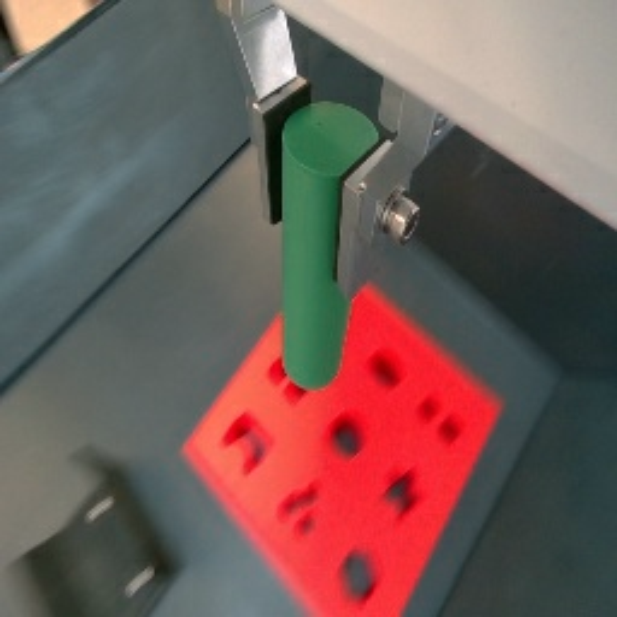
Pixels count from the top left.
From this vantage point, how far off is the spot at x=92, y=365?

0.478 m

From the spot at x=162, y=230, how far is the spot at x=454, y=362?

0.418 m

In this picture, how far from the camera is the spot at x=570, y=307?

0.390 m

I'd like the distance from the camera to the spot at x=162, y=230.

0.544 m

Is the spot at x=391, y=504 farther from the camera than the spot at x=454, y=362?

no

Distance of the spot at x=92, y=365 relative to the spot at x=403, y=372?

0.384 m

